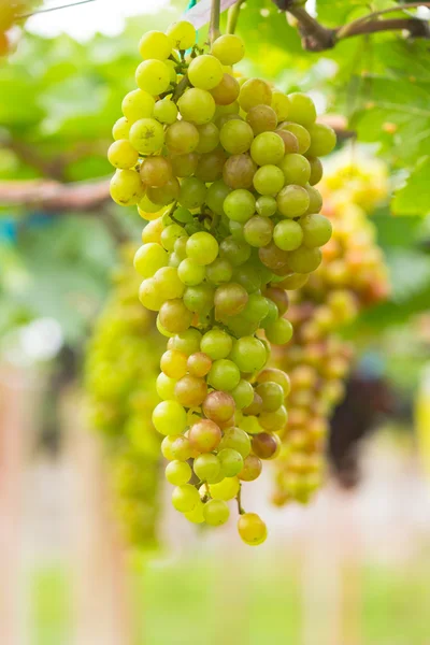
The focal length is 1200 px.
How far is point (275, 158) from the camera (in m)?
0.618
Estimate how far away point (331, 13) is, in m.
0.813
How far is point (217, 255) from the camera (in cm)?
63.2
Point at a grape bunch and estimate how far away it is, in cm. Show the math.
Pixel: (219, 254)
Endpoints: (215, 43), (245, 542)
Span in pixels = √((245 - 215)² + (542 - 43)²) = 500 px
Actual span ≈ 26.0 cm
Depth = focal length × actual span / span in pixels = 1200 × 26.0 / 500 = 62.4 cm
